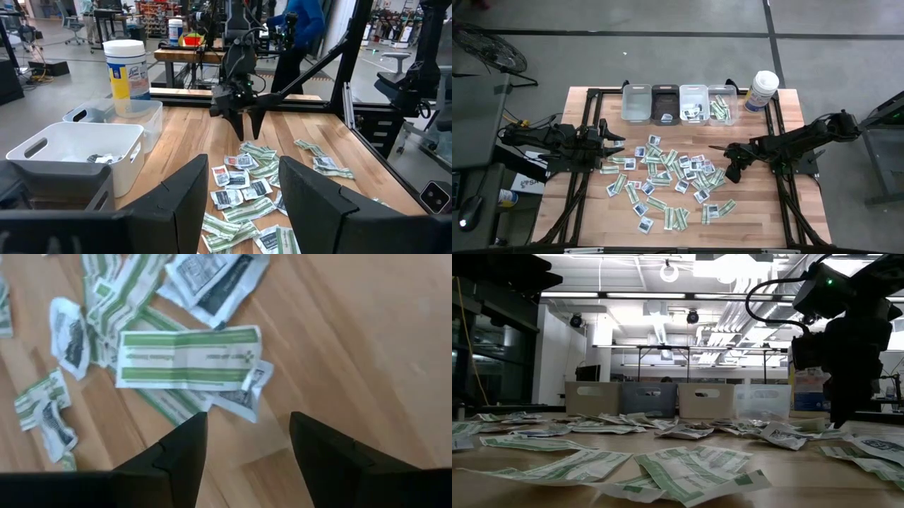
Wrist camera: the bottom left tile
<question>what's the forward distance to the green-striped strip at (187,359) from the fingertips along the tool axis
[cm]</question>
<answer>3.0 cm</answer>
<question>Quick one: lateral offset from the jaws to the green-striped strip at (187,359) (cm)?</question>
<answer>left by 3.5 cm</answer>
